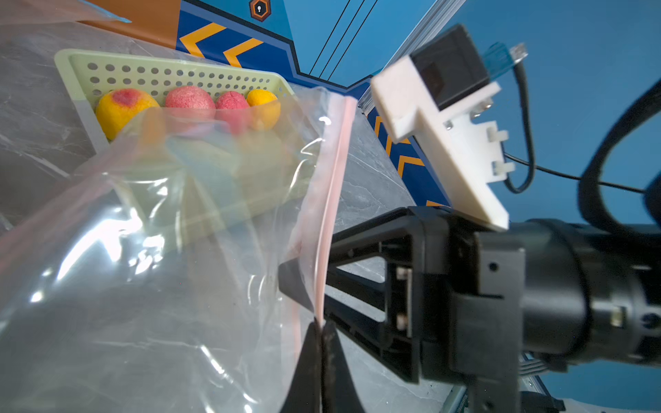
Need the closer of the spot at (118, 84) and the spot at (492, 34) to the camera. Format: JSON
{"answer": "spot at (118, 84)"}

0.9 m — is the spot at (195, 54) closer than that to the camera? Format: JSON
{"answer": true}

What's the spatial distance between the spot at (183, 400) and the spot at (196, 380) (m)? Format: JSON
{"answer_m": 0.016}

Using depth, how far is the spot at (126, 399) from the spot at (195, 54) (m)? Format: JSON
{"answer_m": 0.536}

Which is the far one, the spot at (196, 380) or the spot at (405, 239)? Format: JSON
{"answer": "spot at (196, 380)"}

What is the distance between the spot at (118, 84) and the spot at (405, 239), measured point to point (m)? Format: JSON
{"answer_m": 0.364}

